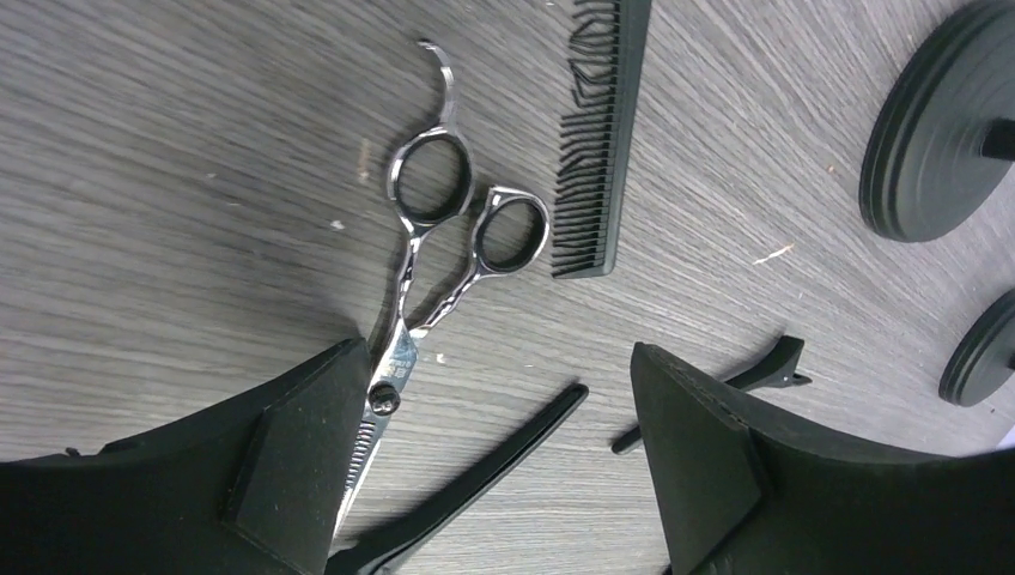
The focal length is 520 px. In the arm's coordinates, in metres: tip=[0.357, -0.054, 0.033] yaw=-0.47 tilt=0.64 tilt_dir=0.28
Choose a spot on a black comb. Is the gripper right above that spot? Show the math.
Black comb: pixel (607, 38)
Where the gripper would land: (466, 321)
Offset right in the picture ≈ 0.045 m
Offset up in the picture ≈ 0.081 m
Picture right, in the arm's axes = (cos(yaw), sin(yaw)) = (cos(-0.47), sin(-0.47)) = (0.892, -0.453)
Picture up, in the arm's axes = (-sin(yaw), cos(yaw)) = (0.453, 0.892)
Move = offset right · picture right + offset up · picture up = 0.045 · (0.892, -0.453) + 0.081 · (0.453, 0.892) = (0.077, 0.052) m
Target = tip + move = (0.357, -0.054) + (0.077, 0.052) = (0.434, -0.002) m
Length of the move = √(0.077² + 0.052²) = 0.093 m
Lined up (within 0.02 m)? 0.093 ≥ 0.02, so no
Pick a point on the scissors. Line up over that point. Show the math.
Scissors: pixel (393, 370)
Where the gripper would land: (466, 321)
Offset right in the picture ≈ -0.025 m
Offset up in the picture ≈ -0.010 m
Picture right, in the arm's axes = (cos(yaw), sin(yaw)) = (cos(-0.47), sin(-0.47)) = (0.892, -0.453)
Picture up, in the arm's axes = (-sin(yaw), cos(yaw)) = (0.453, 0.892)
Move = offset right · picture right + offset up · picture up = -0.025 · (0.892, -0.453) + (-0.010) · (0.453, 0.892) = (-0.027, 0.002) m
Target = tip + move = (0.357, -0.054) + (-0.027, 0.002) = (0.330, -0.052) m
Length of the move = √((-0.027)² + 0.002²) = 0.027 m
Lined up to begin with (within 0.02 m)? 0.027 ≥ 0.02, so no
